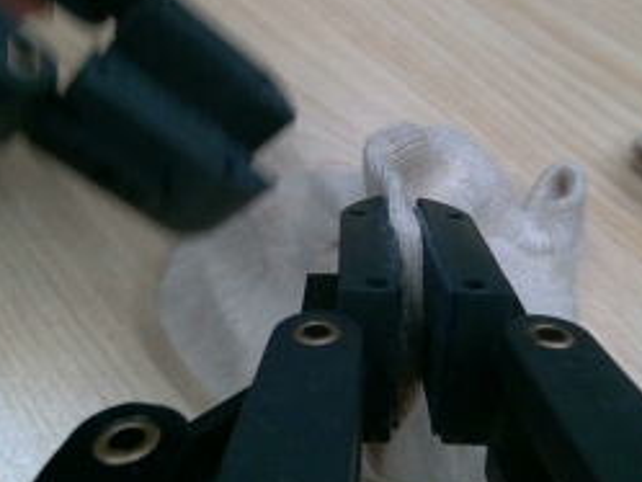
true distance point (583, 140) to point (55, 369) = 16cm.
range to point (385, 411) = 8cm.
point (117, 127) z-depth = 10cm.
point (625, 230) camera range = 16cm.
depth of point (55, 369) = 13cm.
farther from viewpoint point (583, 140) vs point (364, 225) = Point (583, 140).
